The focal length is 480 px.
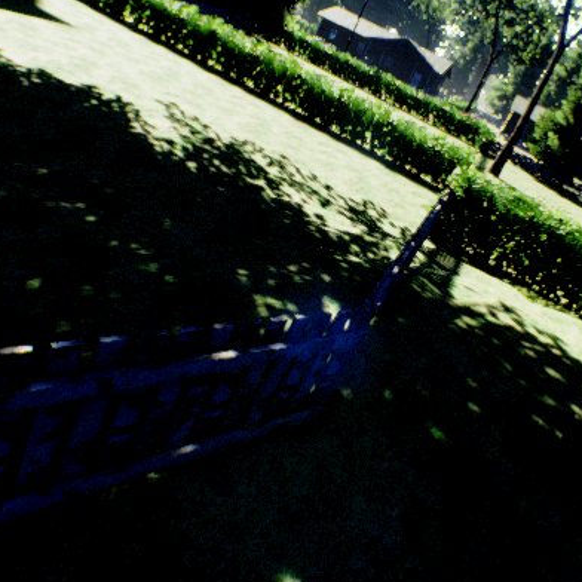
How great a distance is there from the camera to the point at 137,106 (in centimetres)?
1270

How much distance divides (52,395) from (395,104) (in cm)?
4617

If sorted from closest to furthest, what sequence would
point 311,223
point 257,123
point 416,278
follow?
point 416,278 → point 311,223 → point 257,123

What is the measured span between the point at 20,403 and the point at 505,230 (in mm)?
12292

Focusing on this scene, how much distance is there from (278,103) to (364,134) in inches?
171

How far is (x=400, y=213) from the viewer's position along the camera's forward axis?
552 inches

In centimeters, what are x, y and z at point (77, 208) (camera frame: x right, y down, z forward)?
(-283, -116, 668)

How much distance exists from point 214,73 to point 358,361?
19150mm

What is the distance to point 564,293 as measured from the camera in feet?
38.4

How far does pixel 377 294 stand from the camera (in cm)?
421

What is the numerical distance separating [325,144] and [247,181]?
747 cm

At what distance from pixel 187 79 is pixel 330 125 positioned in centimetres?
603

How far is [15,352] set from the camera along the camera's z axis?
6.99 feet

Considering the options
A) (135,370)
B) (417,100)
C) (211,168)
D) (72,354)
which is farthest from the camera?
(417,100)

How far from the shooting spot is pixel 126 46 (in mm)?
18077

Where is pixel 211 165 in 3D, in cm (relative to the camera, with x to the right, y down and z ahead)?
(-185, -302, 1123)

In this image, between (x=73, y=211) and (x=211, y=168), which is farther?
(x=211, y=168)

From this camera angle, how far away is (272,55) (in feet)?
65.9

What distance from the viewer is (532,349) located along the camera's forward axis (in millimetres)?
6675

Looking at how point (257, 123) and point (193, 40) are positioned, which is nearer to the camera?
point (257, 123)

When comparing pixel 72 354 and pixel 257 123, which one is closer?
pixel 72 354

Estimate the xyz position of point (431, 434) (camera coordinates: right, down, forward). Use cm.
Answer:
(128, 126, 434)

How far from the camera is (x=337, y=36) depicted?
69392mm
